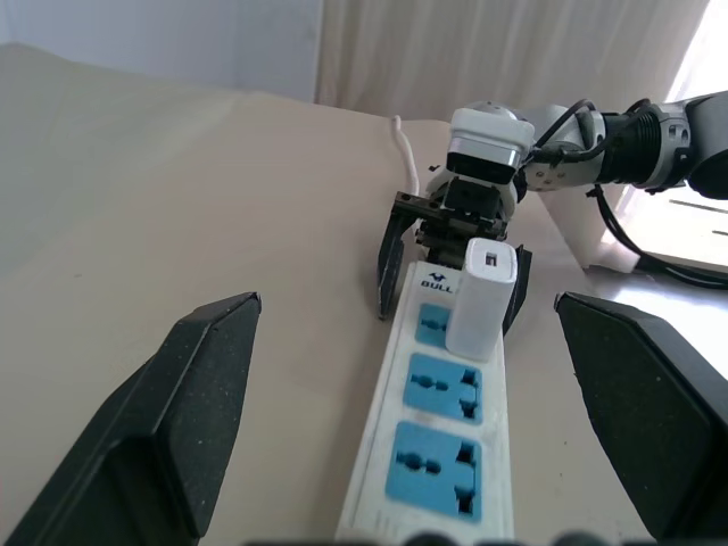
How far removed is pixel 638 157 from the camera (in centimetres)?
32.8

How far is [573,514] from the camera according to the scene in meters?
0.190

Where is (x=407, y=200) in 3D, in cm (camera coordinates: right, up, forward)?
(3.0, 5.1, 30.6)

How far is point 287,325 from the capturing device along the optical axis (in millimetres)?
264

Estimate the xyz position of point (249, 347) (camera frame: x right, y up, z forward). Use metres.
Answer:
(-0.024, -0.015, 0.095)

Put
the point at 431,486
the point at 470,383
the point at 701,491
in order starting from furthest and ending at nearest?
the point at 470,383, the point at 431,486, the point at 701,491

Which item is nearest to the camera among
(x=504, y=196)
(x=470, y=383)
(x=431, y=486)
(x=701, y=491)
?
(x=701, y=491)

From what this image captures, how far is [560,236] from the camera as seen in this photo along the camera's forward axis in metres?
0.421

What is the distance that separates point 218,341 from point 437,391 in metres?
0.133

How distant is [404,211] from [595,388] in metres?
0.227

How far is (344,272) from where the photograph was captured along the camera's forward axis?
0.322 metres

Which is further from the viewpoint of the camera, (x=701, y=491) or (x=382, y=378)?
(x=382, y=378)

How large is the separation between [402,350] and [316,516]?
0.256 ft

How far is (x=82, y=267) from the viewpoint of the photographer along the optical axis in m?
0.277

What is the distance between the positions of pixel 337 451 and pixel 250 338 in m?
0.124

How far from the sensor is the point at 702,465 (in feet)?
0.198

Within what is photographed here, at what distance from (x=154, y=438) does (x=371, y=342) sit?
0.689ft

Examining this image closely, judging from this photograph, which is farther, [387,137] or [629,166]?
[387,137]

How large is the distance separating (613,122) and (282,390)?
30.3cm

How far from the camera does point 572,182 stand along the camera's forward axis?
0.349m

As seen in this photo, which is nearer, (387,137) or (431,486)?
(431,486)

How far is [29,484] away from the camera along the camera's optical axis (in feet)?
0.544

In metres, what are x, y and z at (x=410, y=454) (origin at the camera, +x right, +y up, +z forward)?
(0.017, -0.066, 0.165)
